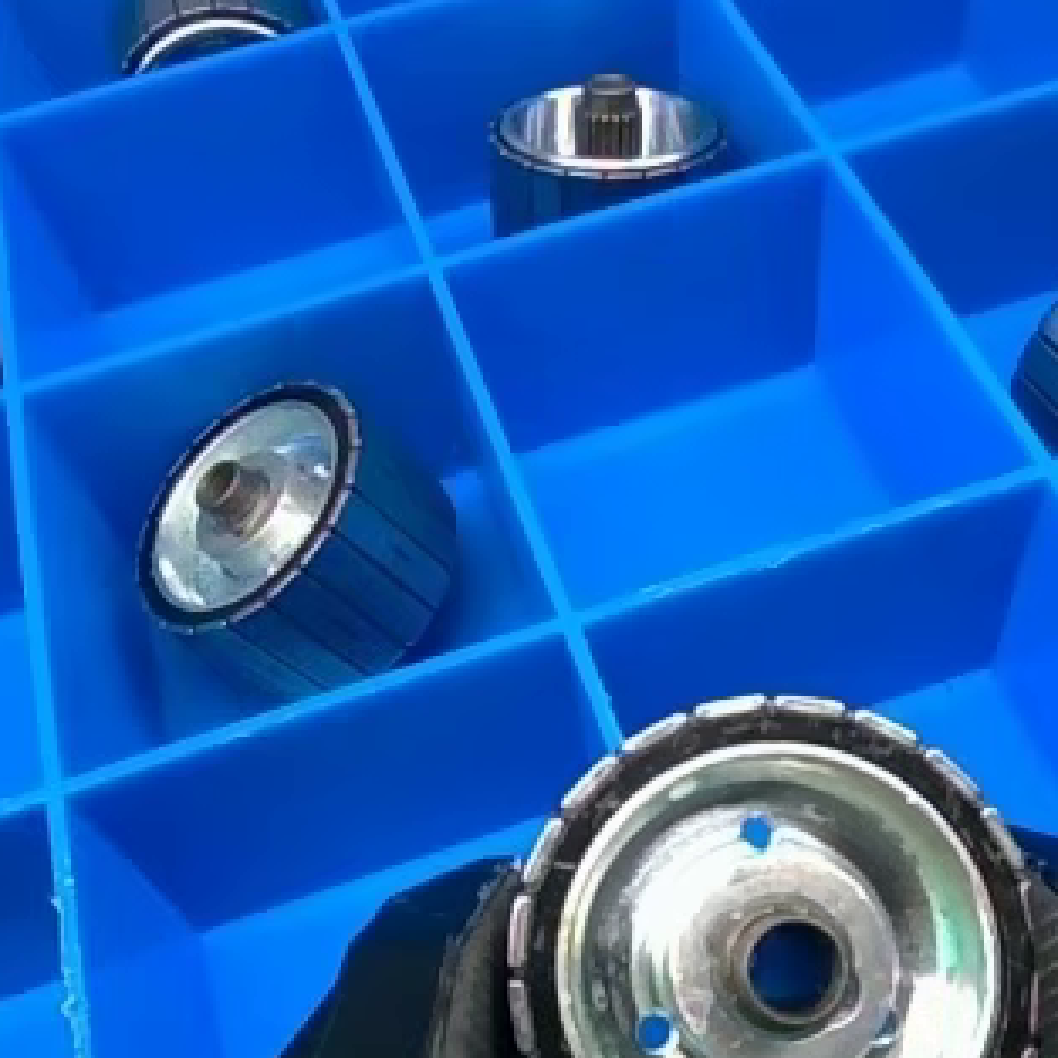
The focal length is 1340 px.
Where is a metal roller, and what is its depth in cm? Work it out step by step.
Location: (775, 971)
Endpoints: (512, 982), (1032, 964)
Size in pixels = √((1032 − 512)² + (982 − 964)²) = 520 px
Actual size ≈ 3.7 cm
Depth = focal length × actual size ÷ size in pixels = 1340 × 3.7 ÷ 520 = 9.5 cm
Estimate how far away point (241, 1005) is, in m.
0.146
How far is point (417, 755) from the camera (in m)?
0.139
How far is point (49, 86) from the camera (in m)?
0.220
